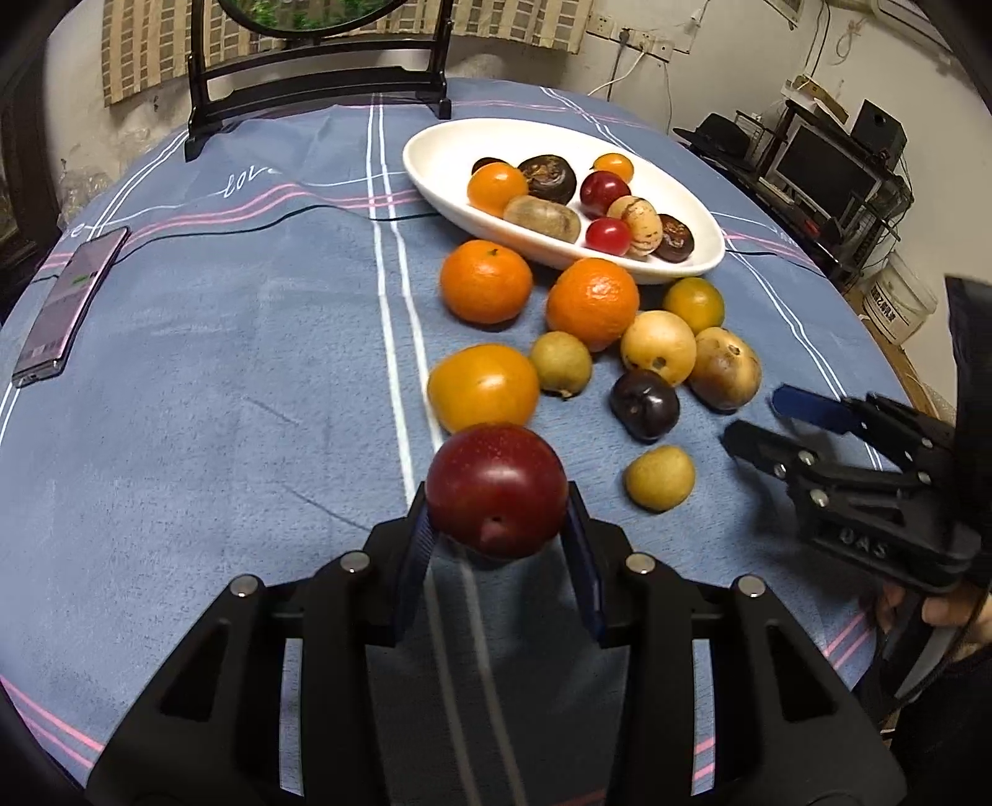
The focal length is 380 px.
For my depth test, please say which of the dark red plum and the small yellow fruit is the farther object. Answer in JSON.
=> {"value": "small yellow fruit"}
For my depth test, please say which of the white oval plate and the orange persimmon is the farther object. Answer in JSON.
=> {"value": "white oval plate"}
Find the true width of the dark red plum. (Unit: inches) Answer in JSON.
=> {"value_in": 1.6}
